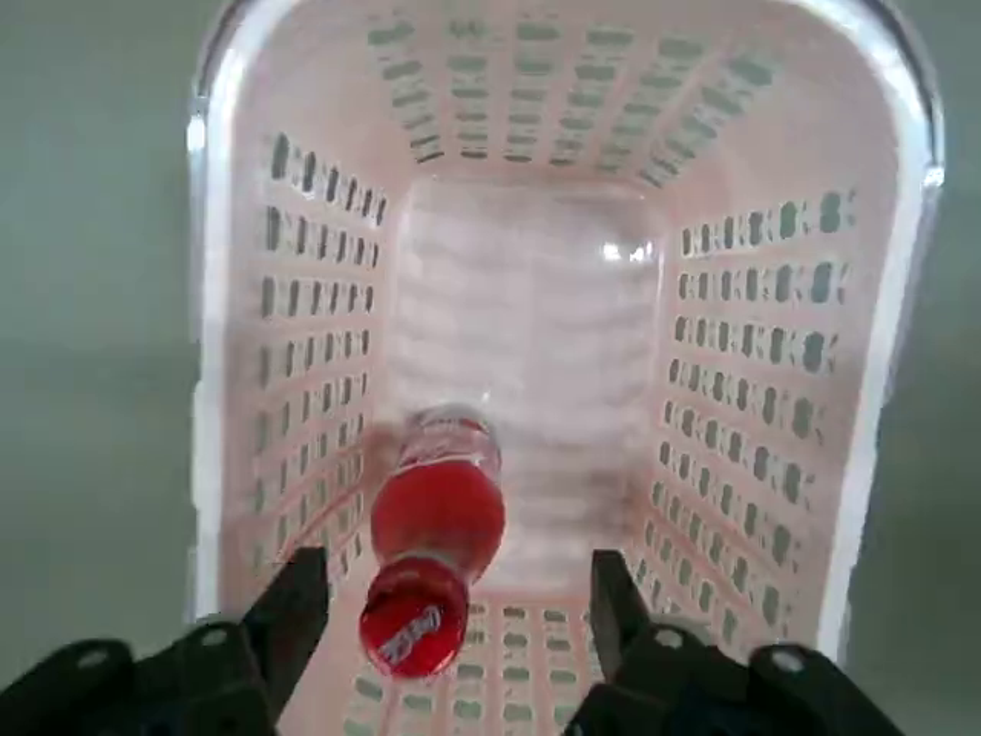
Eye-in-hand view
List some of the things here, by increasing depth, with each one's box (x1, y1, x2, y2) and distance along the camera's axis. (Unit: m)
red plastic bottle: [360, 406, 504, 678], 0.198 m
pink plastic basket: [189, 0, 943, 736], 0.316 m

